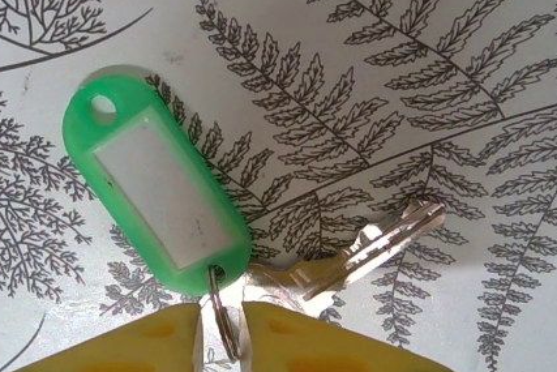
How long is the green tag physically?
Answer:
Around 4.9 centimetres
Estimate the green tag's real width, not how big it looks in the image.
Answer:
Around 2.1 centimetres
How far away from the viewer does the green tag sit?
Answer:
Around 10.1 centimetres
